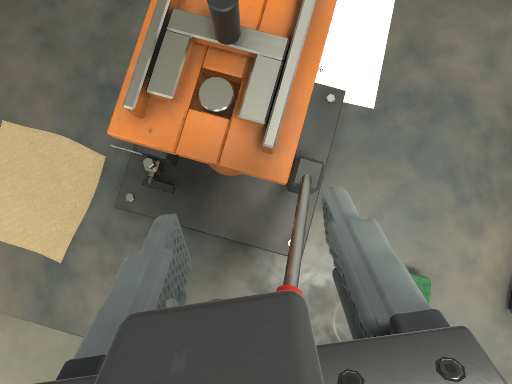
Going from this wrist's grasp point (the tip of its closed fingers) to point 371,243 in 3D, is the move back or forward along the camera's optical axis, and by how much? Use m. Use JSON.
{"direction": "back", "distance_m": 0.049}

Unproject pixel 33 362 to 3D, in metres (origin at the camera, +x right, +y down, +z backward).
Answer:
(-0.883, 0.677, -1.328)

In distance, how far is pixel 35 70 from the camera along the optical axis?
1.688 ft

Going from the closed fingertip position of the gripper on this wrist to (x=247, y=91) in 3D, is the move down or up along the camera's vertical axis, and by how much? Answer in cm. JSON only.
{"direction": "up", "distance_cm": 9.6}

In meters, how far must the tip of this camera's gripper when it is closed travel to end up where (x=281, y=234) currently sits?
0.325

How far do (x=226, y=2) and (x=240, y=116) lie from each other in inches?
3.11

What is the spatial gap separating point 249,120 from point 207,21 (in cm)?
8.9

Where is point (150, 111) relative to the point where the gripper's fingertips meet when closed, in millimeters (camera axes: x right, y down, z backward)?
(-89, -85, -129)

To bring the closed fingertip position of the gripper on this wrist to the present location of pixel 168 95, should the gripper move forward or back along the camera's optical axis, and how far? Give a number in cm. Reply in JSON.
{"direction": "forward", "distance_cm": 10.9}

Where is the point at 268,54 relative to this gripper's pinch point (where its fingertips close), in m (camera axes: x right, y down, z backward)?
(0.011, -0.127, -0.113)

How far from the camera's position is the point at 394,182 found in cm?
49.8

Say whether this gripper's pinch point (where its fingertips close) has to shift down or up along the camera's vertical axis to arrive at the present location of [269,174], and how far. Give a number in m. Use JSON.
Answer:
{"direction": "up", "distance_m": 0.031}

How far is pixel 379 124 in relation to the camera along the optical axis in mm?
507

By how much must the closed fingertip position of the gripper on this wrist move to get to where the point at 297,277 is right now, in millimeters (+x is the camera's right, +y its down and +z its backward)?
(40, 63, -153)

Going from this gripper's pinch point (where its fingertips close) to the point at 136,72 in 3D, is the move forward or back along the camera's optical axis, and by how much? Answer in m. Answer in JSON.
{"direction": "forward", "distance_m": 0.107}

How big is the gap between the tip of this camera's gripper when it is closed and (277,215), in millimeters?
325

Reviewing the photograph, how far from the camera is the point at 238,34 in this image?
264mm

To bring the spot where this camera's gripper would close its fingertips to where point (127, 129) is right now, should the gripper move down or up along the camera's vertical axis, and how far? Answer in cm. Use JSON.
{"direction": "up", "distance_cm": 6.9}

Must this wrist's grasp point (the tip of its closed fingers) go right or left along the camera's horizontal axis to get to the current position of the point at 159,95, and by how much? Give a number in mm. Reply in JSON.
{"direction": "left", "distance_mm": 76}

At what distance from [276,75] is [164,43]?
0.094 meters
